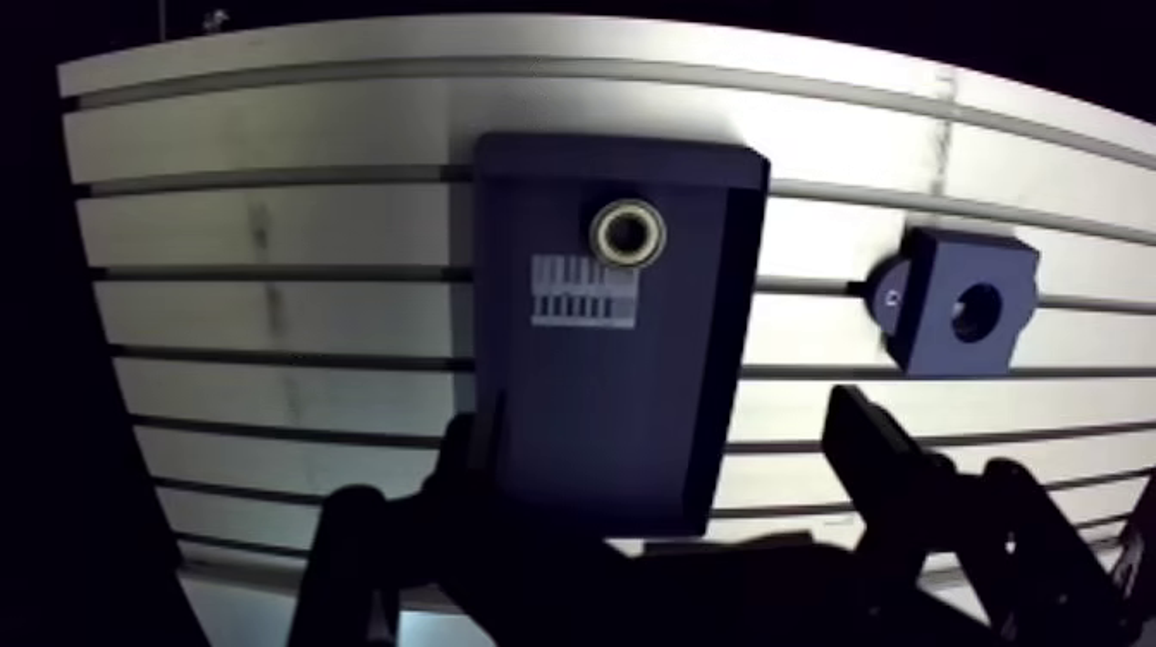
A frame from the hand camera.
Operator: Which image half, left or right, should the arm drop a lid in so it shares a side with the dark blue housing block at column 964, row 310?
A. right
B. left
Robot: A.
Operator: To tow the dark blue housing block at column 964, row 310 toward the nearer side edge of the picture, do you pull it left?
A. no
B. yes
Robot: A.
